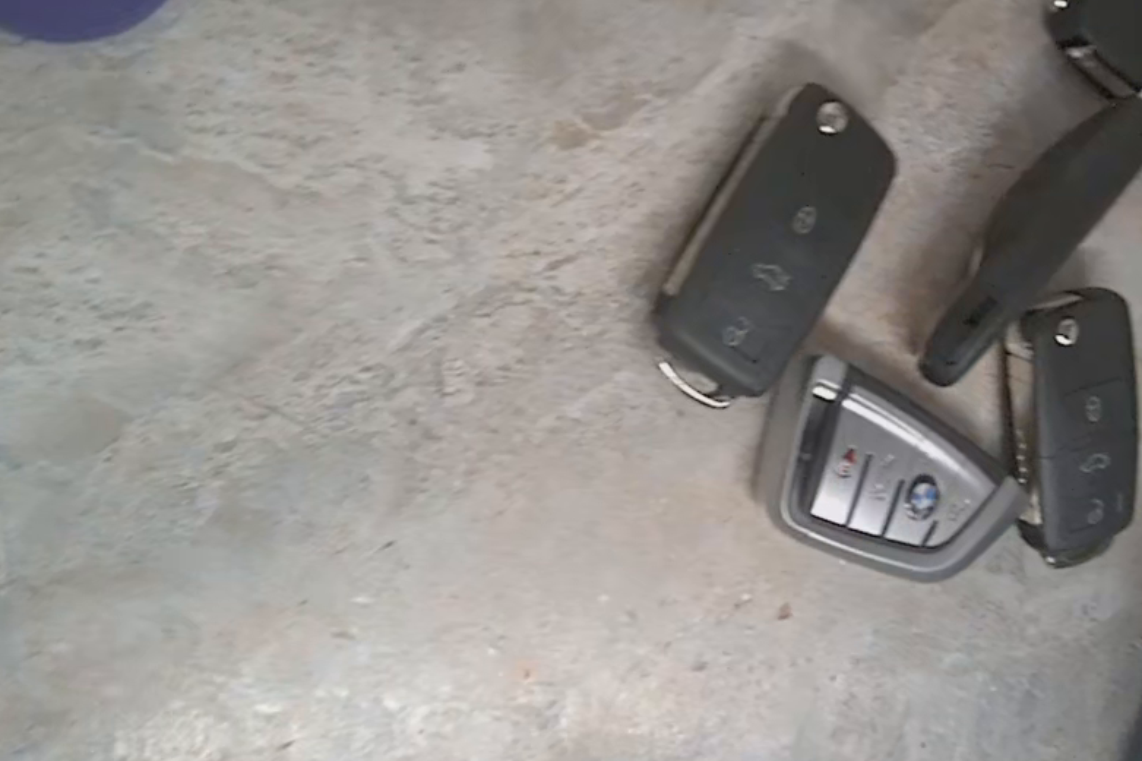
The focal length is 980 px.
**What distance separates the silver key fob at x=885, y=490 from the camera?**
231 mm.

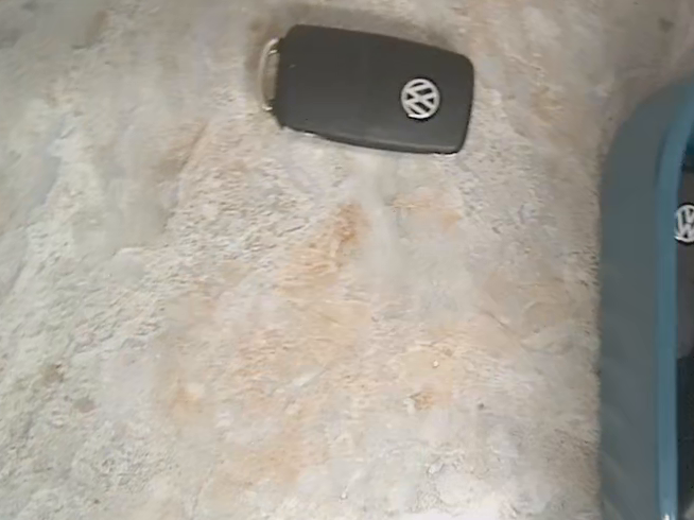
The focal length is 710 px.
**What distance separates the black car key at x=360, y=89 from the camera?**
221 mm.

